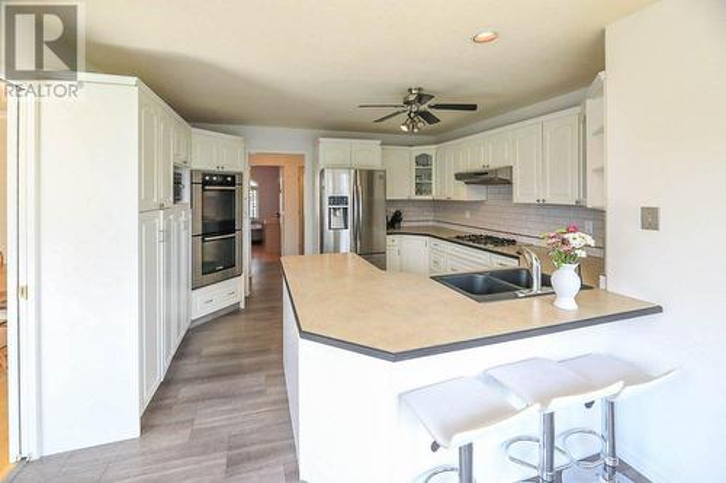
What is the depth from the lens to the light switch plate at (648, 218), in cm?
195.8
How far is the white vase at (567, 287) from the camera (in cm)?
189.8
